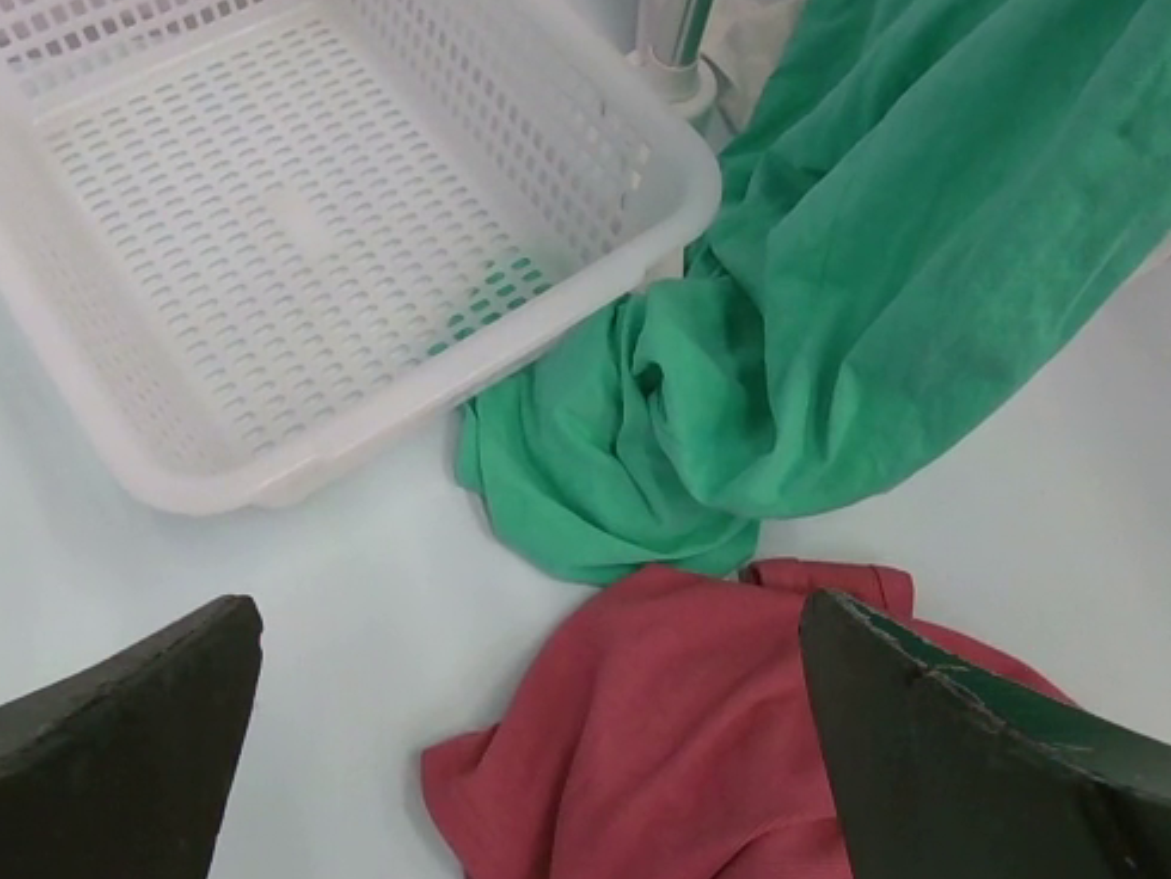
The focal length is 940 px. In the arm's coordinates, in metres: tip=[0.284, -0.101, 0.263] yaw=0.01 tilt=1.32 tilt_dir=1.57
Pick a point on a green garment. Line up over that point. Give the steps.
Green garment: pixel (1004, 103)
Spot straight below the gripper: (506, 802)
Gap right in the image: about 0.143 m
Gap up in the image: about 0.174 m
Image right, in the arm's axes = (cos(yaw), sin(yaw)) = (cos(0.01), sin(0.01)) = (1.000, 0.010)
Image up, in the arm's axes = (-sin(yaw), cos(yaw)) = (-0.010, 1.000)
Move = gap right * image right + gap up * image up = 0.143 * (1.000, 0.010) + 0.174 * (-0.010, 1.000) = (0.141, 0.175) m
New position = tip + move = (0.284, -0.101) + (0.141, 0.175) = (0.425, 0.074) m
Distance to move = sqrt(0.141^2 + 0.175^2) = 0.225 m
Lined up to begin with (within 0.02 m)? 0.225 >= 0.02, so no
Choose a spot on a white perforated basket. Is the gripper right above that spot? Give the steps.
White perforated basket: pixel (283, 180)
Spot straight below the gripper: (506, 802)
Gap right in the image: about -0.121 m
Gap up in the image: about 0.320 m
Image right, in the arm's axes = (cos(yaw), sin(yaw)) = (cos(0.01), sin(0.01)) = (1.000, 0.010)
Image up, in the arm's axes = (-sin(yaw), cos(yaw)) = (-0.010, 1.000)
Move = gap right * image right + gap up * image up = -0.121 * (1.000, 0.010) + 0.320 * (-0.010, 1.000) = (-0.124, 0.319) m
New position = tip + move = (0.284, -0.101) + (-0.124, 0.319) = (0.160, 0.218) m
Distance to move = sqrt((-0.124)^2 + 0.319^2) = 0.342 m
Lined up (within 0.02 m)? 0.342 >= 0.02, so no
